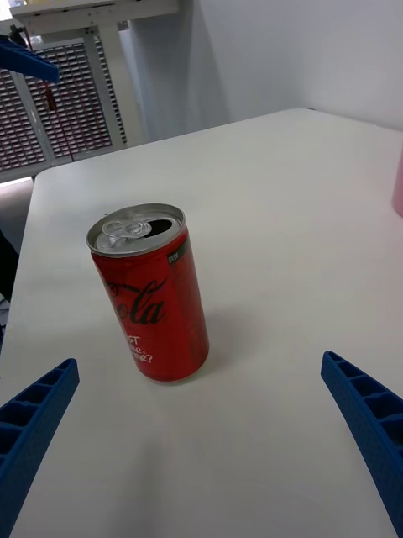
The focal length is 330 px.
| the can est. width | 4.7 centimeters |
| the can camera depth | 15.6 centimeters |
